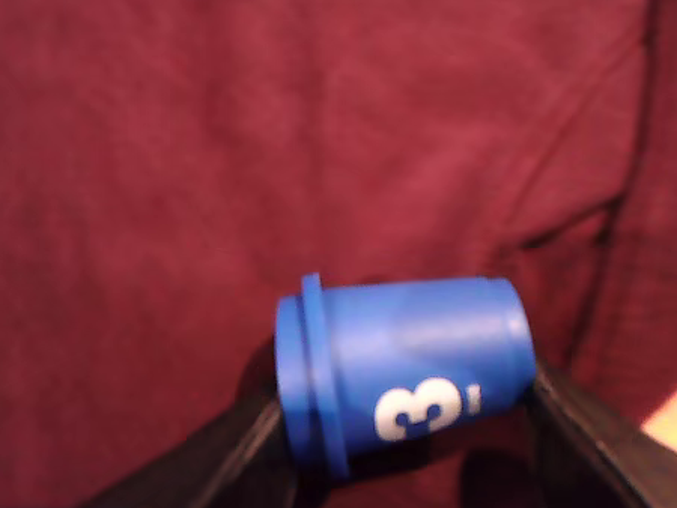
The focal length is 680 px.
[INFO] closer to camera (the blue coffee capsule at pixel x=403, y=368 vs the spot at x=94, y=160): The blue coffee capsule at pixel x=403, y=368.
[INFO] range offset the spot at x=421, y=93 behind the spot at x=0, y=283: 3.6cm.
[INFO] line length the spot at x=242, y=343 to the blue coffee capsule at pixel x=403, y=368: 4.3cm.
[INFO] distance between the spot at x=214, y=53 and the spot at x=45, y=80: 4.1cm.
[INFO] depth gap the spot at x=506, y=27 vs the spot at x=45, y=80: 2.6cm.
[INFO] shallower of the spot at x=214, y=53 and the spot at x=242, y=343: The spot at x=242, y=343.
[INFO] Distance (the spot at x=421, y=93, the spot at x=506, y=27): 3.9cm.
